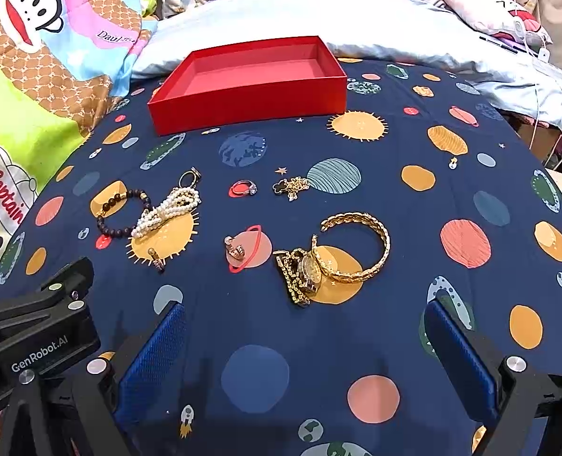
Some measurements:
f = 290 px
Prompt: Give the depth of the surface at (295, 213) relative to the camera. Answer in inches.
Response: 9.4 in

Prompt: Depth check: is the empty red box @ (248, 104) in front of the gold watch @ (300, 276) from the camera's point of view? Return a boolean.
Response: false

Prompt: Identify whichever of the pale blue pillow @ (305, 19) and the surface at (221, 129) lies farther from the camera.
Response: the pale blue pillow @ (305, 19)

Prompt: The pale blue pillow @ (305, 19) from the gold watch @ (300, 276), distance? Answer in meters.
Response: 0.731 m

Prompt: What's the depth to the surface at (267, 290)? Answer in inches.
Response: 7.7 in

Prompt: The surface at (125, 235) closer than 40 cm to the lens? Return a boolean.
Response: true

